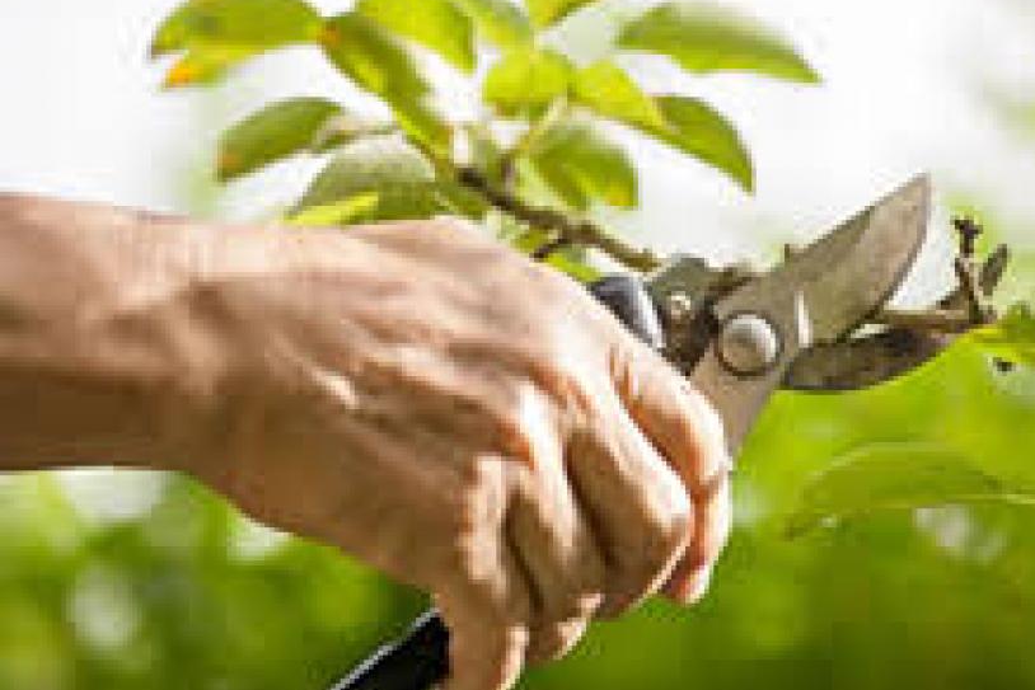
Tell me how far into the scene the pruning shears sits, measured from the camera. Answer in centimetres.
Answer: roughly 87.1 cm
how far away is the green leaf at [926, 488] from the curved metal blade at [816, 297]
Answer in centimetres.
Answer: roughly 6.1 cm
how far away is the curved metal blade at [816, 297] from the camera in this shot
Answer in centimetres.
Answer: roughly 86.7 cm
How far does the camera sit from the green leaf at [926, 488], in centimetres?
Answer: roughly 83.7 cm
